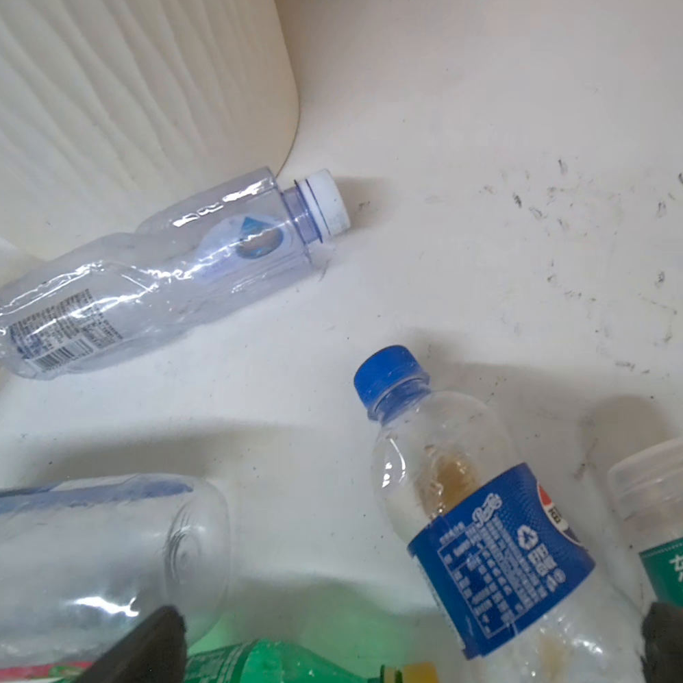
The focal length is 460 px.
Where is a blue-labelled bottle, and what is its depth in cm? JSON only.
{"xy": [547, 628], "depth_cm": 14.5}
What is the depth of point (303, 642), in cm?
20.2
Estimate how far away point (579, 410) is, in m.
0.228
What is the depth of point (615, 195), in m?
0.275
